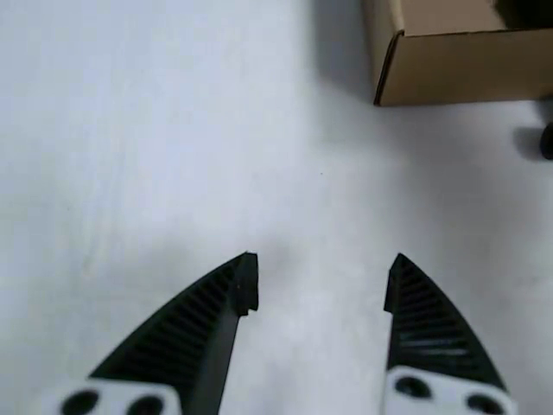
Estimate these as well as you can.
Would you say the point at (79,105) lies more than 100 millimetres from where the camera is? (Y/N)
Y
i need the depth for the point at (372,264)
approx. 172 millimetres
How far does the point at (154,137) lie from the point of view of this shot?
approx. 202 millimetres
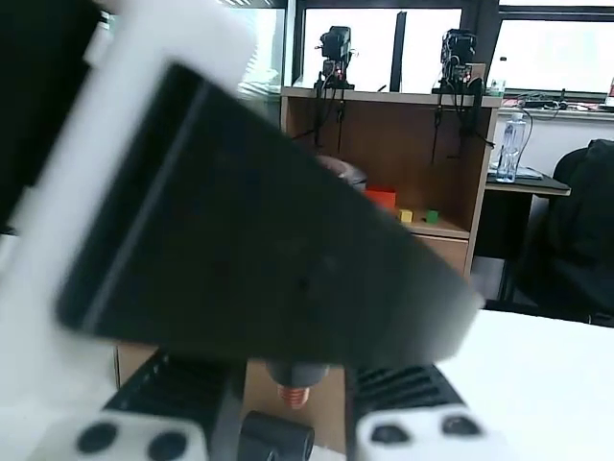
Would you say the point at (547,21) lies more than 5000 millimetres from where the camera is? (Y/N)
N
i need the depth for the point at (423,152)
approx. 1737 millimetres
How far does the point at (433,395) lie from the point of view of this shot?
approx. 86 millimetres
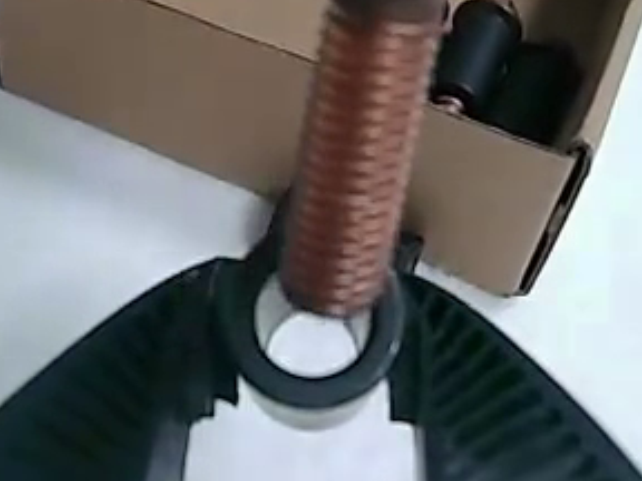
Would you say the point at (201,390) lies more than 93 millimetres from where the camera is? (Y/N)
Y
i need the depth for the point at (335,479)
approx. 252 millimetres
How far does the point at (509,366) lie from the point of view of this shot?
approx. 114 millimetres
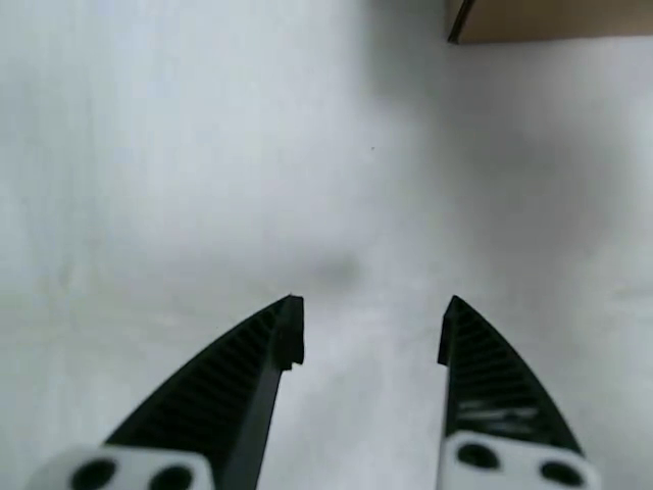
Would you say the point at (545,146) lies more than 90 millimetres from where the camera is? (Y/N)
Y
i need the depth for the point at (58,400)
approx. 160 millimetres
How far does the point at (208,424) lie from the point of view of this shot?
approx. 86 millimetres
